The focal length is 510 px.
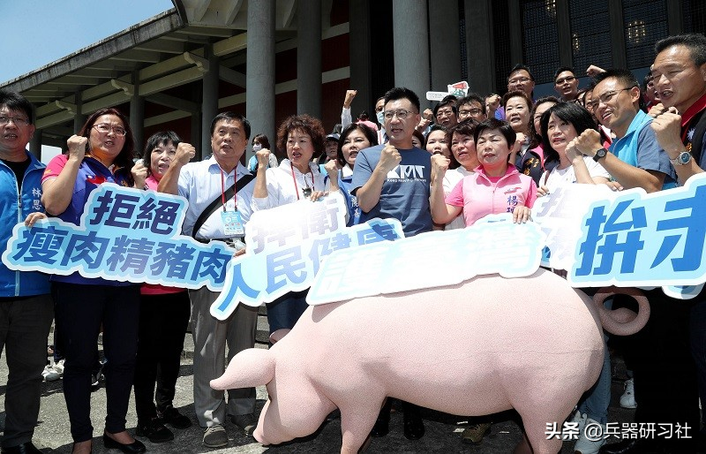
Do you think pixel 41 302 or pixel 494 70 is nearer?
pixel 41 302

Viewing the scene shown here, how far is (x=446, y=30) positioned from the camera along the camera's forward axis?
37.7ft

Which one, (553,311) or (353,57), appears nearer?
(553,311)

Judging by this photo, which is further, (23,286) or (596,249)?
(23,286)

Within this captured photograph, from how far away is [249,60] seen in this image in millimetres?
10750

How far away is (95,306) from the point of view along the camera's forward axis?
320 cm

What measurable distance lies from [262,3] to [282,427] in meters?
10.2

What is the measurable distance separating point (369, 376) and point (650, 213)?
4.77 ft

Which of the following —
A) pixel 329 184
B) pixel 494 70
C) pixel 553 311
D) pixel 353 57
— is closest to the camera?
pixel 553 311

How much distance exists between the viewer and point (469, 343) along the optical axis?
7.26 feet

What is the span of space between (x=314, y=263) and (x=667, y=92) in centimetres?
207

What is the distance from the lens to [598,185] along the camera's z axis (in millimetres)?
2543

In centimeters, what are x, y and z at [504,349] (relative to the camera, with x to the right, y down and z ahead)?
(65, 52, 217)

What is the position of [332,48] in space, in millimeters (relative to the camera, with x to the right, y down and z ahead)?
(-608, -5241, 14828)

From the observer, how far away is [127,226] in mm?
3408

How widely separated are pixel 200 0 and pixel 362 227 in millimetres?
12559

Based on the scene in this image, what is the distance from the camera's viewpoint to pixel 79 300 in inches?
124

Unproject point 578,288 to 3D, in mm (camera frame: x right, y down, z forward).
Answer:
(1072, 292, 2404)

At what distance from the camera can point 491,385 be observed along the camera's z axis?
2.22 m

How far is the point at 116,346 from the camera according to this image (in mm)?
3289

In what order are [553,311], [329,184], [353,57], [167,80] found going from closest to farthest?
[553,311] → [329,184] → [353,57] → [167,80]

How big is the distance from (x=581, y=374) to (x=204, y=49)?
16291 mm

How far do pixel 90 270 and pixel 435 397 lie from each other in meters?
2.22
